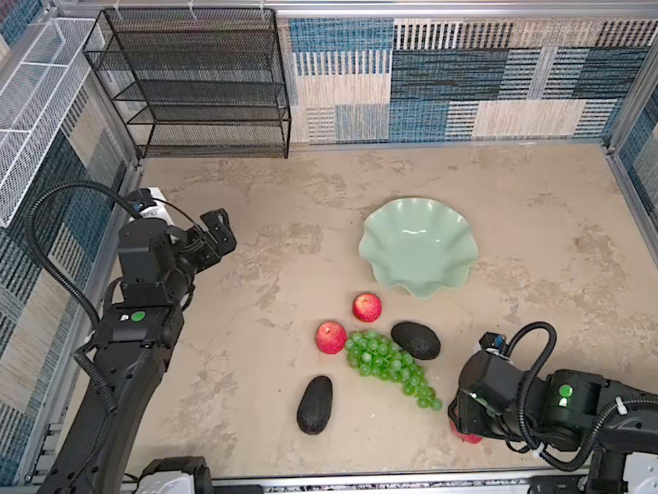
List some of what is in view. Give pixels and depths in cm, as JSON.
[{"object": "black wire mesh shelf", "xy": [177, 82], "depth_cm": 112.5}]
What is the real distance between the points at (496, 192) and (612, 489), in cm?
63.8
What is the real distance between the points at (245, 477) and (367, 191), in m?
0.612
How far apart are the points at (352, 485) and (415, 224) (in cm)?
49.1
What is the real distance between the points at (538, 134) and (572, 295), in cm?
44.9
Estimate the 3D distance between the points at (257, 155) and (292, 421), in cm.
63.8
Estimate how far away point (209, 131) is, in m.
1.226
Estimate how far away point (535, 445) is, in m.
0.590
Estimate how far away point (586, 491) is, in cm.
67.5
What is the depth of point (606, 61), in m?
1.102
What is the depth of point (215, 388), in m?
0.873
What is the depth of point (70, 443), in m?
0.455
